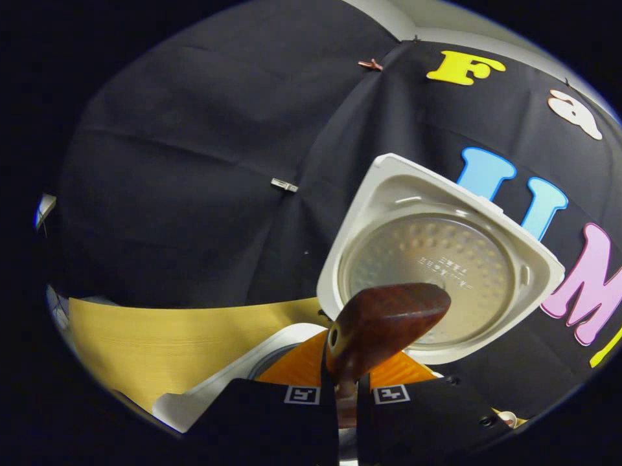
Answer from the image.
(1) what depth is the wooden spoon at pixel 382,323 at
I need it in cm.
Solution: 5 cm
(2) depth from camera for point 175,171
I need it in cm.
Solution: 59 cm
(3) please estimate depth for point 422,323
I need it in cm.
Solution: 5 cm
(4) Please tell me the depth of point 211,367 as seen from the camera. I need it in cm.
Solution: 24 cm
